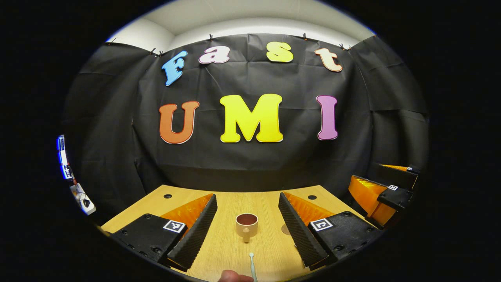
The distance between the lens and pixel [230, 68] is 61.3 cm.
The distance between the lens and pixel [234, 129] is 63.1 cm.
The distance between the lens and pixel [273, 153] is 63.3 cm.
The distance between the lens and pixel [174, 158] is 62.2 cm.
The distance between the lens and pixel [166, 203] is 44.6 cm.
The distance between the lens and pixel [267, 230] is 33.8 cm.
The depth of pixel [304, 85] is 61.4 cm.
